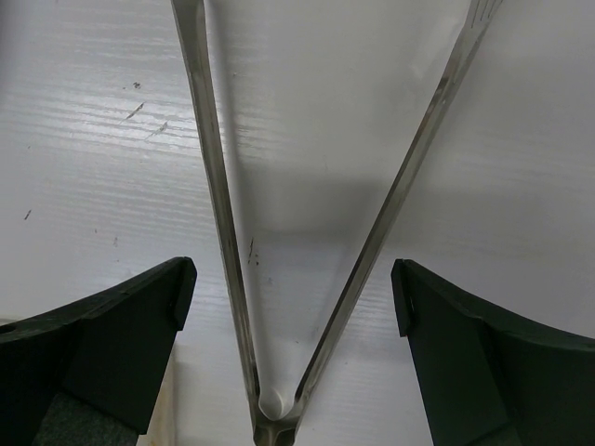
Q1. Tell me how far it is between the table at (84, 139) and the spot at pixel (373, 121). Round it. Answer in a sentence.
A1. The distance is about 14 centimeters.

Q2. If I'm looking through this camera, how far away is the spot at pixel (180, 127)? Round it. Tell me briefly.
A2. 17 centimeters, roughly.

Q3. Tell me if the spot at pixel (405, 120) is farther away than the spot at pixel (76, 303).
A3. Yes.

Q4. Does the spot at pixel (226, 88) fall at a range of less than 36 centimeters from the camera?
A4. Yes.

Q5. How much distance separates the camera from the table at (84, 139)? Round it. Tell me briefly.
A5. Roughly 17 centimeters.

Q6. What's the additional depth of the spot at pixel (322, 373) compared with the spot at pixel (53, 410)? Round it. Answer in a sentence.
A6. The spot at pixel (322, 373) sits 13 centimeters further back.

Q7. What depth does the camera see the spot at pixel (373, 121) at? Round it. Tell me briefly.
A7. About 16 centimeters.

